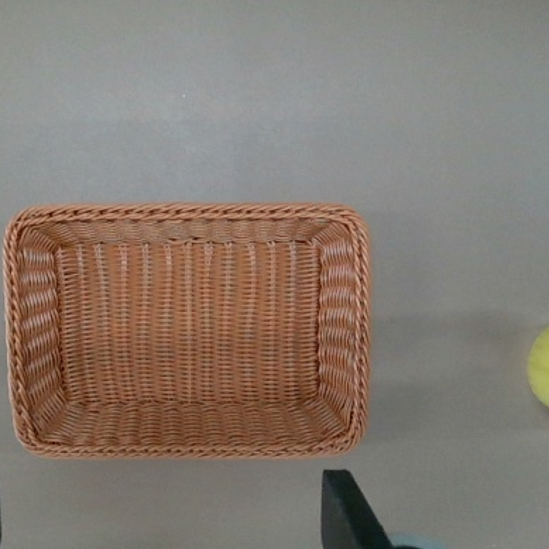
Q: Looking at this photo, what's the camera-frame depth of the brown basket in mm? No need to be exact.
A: It's roughly 575 millimeters from the lens.
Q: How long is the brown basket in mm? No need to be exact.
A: About 342 millimeters, I think.
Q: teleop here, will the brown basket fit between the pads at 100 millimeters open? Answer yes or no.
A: no
